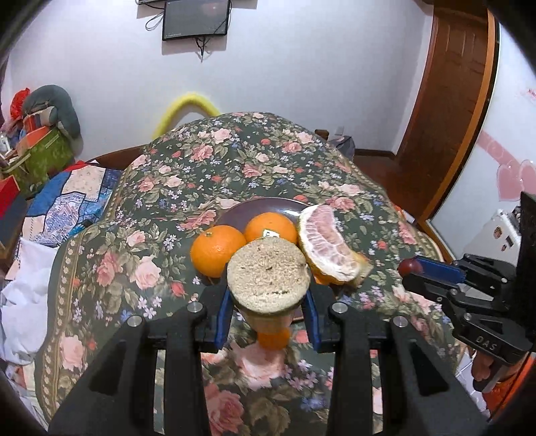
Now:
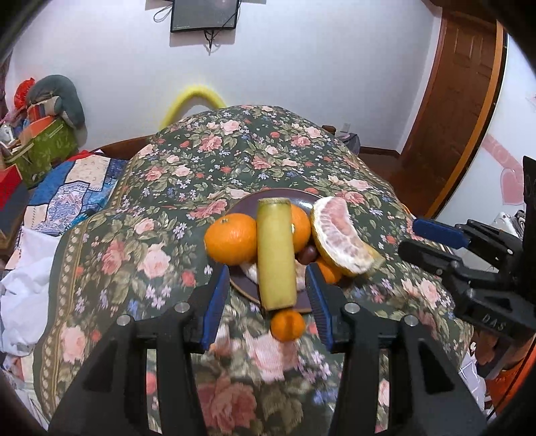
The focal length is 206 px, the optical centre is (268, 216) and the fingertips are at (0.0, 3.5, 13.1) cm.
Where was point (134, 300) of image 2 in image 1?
[127, 310]
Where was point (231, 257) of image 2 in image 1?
[213, 270]
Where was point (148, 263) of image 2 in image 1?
[139, 275]
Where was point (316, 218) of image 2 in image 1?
[301, 227]
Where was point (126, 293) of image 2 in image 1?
[119, 304]
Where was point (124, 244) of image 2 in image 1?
[117, 257]
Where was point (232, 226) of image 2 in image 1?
[215, 240]
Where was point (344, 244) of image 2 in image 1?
[330, 252]
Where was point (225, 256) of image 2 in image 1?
[208, 269]
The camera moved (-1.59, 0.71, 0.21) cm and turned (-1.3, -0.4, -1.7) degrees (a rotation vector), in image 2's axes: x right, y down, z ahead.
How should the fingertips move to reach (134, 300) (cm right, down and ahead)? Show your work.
In image 1: (127, 310)
Lens distortion: too large to triangulate
Depth ≈ 17.8 cm
Right of the camera ≈ -14.8 cm
Down from the camera ≈ 9.3 cm
From the fingertips = (right, down, depth) − fingertips = (-14.8, 9.3, 17.8) − (0.0, 3.5, 13.1) = (-14.8, 5.8, 4.7) cm
Is that point where the fingertips would close? no
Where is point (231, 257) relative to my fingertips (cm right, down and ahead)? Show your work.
In image 1: (213, 270)
Lens distortion: too large to triangulate
Depth ≈ 20.0 cm
Right of the camera = (x − centre x) × depth / focal length = (231 − 268) × 20.0 / 206 = -3.6 cm
Down from the camera = (y − centre y) × depth / focal length = (257 − 216) × 20.0 / 206 = 4.0 cm
From the fingertips = (right, down, depth) − fingertips = (-3.6, 4.0, 20.0) − (0.0, 3.5, 13.1) = (-3.6, 0.5, 6.9) cm
Is that point where the fingertips would close? no
